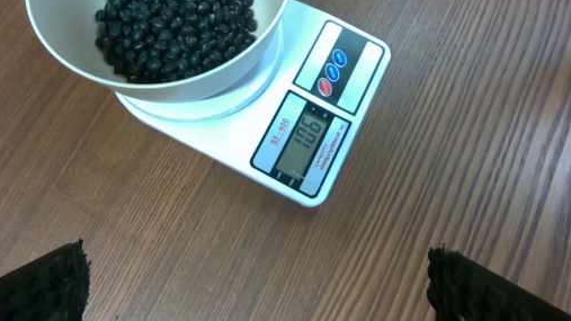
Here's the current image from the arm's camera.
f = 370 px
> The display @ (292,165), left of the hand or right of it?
right
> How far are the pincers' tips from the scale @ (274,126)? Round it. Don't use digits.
seven inches
